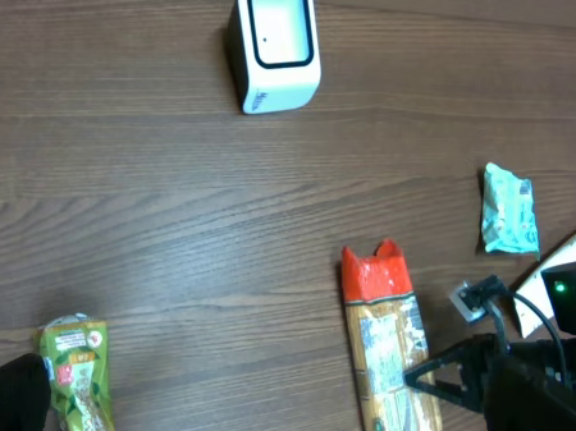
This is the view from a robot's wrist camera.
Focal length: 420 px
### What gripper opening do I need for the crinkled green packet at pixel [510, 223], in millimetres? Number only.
72

